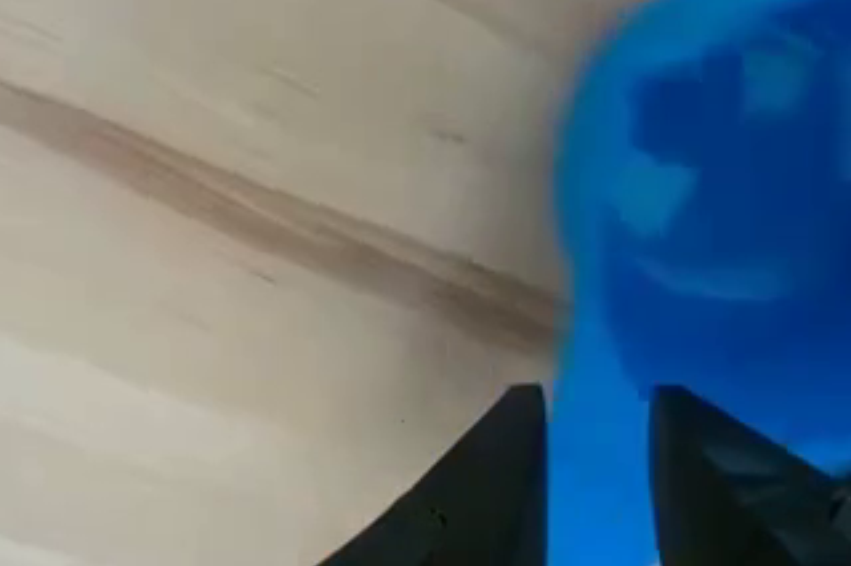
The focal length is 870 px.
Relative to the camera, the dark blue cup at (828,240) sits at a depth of 17.0 centimetres.
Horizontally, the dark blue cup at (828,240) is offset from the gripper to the right.
